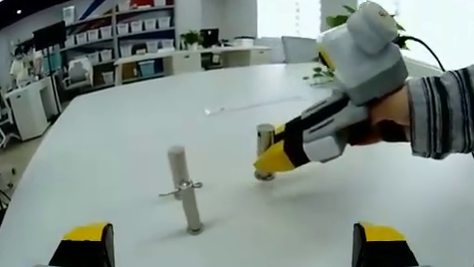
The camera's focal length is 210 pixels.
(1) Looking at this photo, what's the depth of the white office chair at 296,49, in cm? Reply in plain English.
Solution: The range from the camera to the white office chair at 296,49 is 137.9 centimeters.
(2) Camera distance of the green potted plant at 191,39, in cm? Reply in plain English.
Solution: The camera sees the green potted plant at 191,39 at a depth of 311.6 centimeters.
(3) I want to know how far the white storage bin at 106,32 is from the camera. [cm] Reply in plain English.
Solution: The white storage bin at 106,32 sits 394.1 centimeters from the camera.
